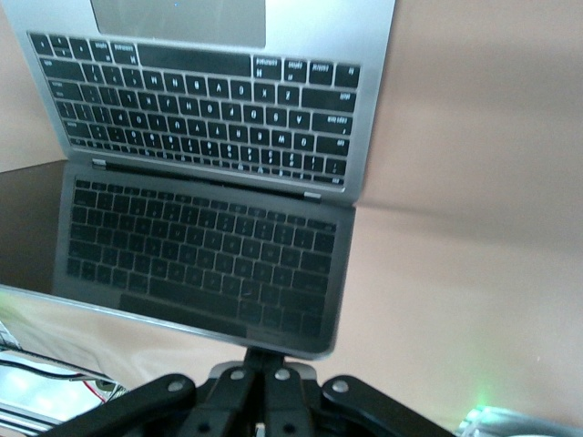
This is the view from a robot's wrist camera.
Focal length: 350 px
Operator: Ranking the point at column 472, row 356 and the point at column 214, row 44 by distance from the camera, which comes out farther?
Robot: The point at column 472, row 356.
Operator: Can you measure the point at column 97, row 167 to the point at column 186, row 72? A rough figure will do.
Robot: Approx. 147 millimetres.
Operator: Compute the depth of the point at column 559, row 110 in camera coordinates. A rough figure will do.
Robot: Approx. 241 millimetres.
Operator: Distance, the point at column 488, row 242 to the point at column 214, row 44? A rough figure will do.
Robot: Approx. 284 millimetres.
Operator: For this image, determine the depth of the point at column 488, row 242. A rough figure will do.
Robot: Approx. 316 millimetres.
Operator: Is it the point at column 97, row 167 or the point at column 453, row 114 that's closer to the camera?
Robot: The point at column 453, row 114.
